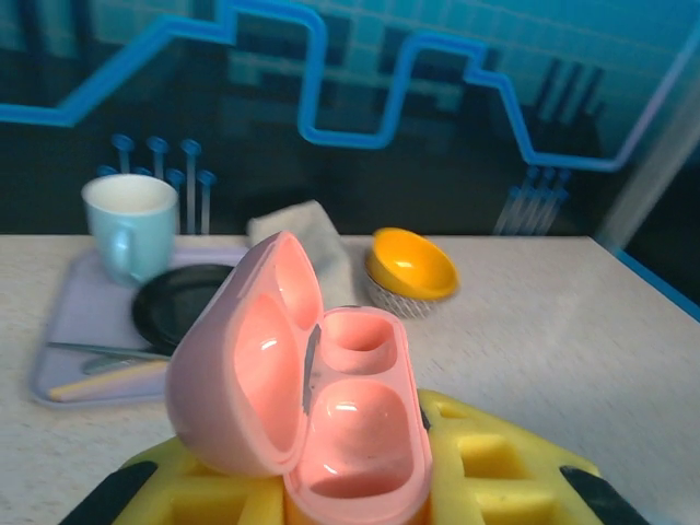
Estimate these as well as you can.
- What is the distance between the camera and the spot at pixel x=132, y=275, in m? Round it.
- 0.44 metres
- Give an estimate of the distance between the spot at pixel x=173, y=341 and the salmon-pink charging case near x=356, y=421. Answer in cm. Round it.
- 37 centimetres
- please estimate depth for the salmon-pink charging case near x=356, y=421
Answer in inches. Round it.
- 3 inches
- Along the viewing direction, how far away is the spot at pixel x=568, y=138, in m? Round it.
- 0.69 metres
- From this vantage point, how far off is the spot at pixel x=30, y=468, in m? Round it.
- 0.31 metres
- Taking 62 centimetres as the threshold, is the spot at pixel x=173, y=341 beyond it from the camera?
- no
